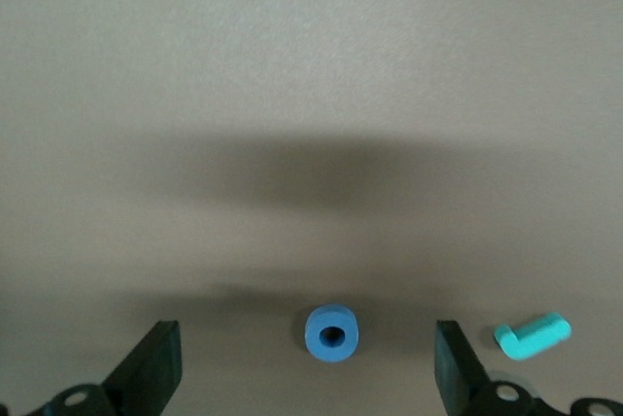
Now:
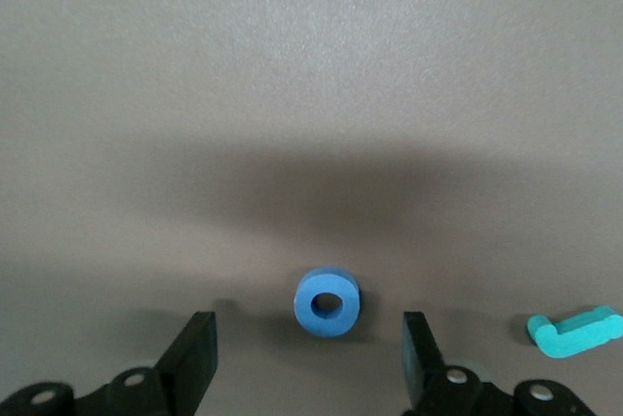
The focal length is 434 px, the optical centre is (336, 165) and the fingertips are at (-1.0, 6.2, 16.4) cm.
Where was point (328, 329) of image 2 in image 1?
[334, 356]
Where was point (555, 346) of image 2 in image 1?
[517, 349]
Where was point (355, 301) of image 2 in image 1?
[355, 331]
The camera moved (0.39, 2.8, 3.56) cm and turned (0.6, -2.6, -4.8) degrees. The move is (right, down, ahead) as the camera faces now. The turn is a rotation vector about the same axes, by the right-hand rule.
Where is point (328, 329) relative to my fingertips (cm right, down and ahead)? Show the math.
In image 1: (334, 356)
Lens distortion: small
Without the rotation = (334, 356) rotated by (-0.6, 2.6, 4.8) degrees = (337, 361)
Disparity in y = 361 - 329 = 32 px
Pixels from centre = 361 - 165 = 196 px
Depth = (focal length · move down - pixels from centre · move ahead) / disparity = (434 · 2.8 - 196 · 3.56) / 32 = (1215.2 - 697.76) / 32 = 517.44 / 32 = 16.2 cm
Right of the camera = (x - centre x) · depth / focal length = (328 - 336) · 16.2 / 434 = -0.3 cm
Down from the camera = (y - centre y) · depth / focal length = (329 - 165) · 16.2 / 434 = 6.1 cm
Offset = (right, down, depth) - fingertips = (-0.3, 6.1, 16.2) - (-1.0, 6.2, 16.4) = (0.7, -0.1, -0.2) cm
Would the fingertips close on that exact spot? yes
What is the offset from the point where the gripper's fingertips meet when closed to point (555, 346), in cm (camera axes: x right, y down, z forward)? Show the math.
In image 1: (517, 349)
Lens distortion: small
Without the rotation = (517, 349) rotated by (-0.6, 2.6, 4.8) degrees = (525, 374)
Disparity in x = 525 - 555 = -30 px
Pixels from centre = 525 - 336 = 189 px
Depth = (focal length · move right - pixels from centre · move ahead) / disparity = (434 · 0.39 - 189 · 3.56) / (-30) = (169.26 - 672.84) / (-30) = -503.58 / (-30) = 16.8 cm
Right of the camera = (x - centre x) · depth / focal length = (555 - 336) · 16.8 / 434 = 8.5 cm
Down from the camera = (y - centre y) · depth / focal length = (346 - 165) · 16.8 / 434 = 7.0 cm
Offset = (right, down, depth) - fingertips = (8.5, 7.0, 16.8) - (-1.0, 6.2, 16.4) = (9.5, 0.8, 0.4) cm
Would the fingertips close on that exact spot? no
